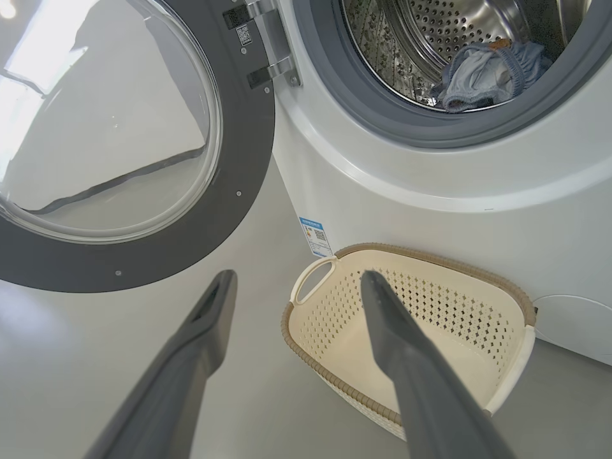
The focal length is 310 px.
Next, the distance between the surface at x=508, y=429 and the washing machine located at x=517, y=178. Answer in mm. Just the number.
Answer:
296
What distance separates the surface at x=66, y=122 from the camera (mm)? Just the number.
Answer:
314
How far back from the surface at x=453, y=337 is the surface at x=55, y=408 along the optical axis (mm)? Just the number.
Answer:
81
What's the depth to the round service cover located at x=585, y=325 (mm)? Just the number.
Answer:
370
